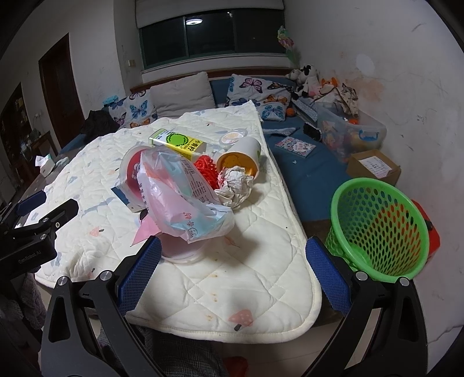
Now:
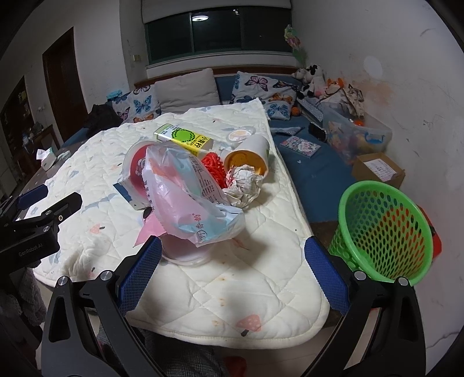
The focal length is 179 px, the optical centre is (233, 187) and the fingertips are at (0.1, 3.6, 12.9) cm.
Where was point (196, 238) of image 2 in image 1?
[187, 235]
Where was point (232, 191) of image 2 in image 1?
[223, 191]
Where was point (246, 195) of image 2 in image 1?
[238, 195]
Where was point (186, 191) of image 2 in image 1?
[178, 192]
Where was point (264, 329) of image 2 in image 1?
[256, 324]
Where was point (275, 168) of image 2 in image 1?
[267, 168]
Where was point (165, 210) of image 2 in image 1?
[158, 209]
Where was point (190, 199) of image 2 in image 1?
[182, 199]
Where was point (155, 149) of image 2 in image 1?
[148, 153]
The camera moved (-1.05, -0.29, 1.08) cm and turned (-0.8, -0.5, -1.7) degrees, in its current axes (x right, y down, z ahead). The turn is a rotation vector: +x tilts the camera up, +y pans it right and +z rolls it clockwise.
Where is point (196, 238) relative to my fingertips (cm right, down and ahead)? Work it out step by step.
Match in image 1: (187, 235)
Lens distortion: small
Corrected for the turn = (187, 235) rotated by (0.8, 0.5, 1.7) degrees = (187, 231)
Disparity in x = 187 - 196 = -9 px, too small to triangulate
Depth ~ 14.4 cm
Right of the camera ~ -3.2 cm
Down from the camera ~ 4.4 cm
From the fingertips = (right, down, depth) - fingertips = (-3.2, 4.4, 14.4) - (0.1, 3.6, 12.9) = (-3.3, 0.8, 1.5) cm
Between the fingers? maybe
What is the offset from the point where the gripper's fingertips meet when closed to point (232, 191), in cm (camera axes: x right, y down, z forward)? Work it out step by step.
Match in image 1: (223, 191)
Lens distortion: small
Corrected for the turn = (223, 191) rotated by (0.8, 0.5, 1.7) degrees = (224, 188)
Disparity in x = 224 - 232 = -8 px, too small to triangulate
Depth ~ 24.0 cm
Right of the camera = (x - centre x) * depth / focal length = (232 - 233) * 24.0 / 179 = -0.1 cm
Down from the camera = (y - centre y) * depth / focal length = (191 - 187) * 24.0 / 179 = 0.5 cm
From the fingertips = (right, down, depth) - fingertips = (-0.1, 0.5, 24.0) - (0.1, 3.6, 12.9) = (-0.2, -3.1, 11.1) cm
Between the fingers? no
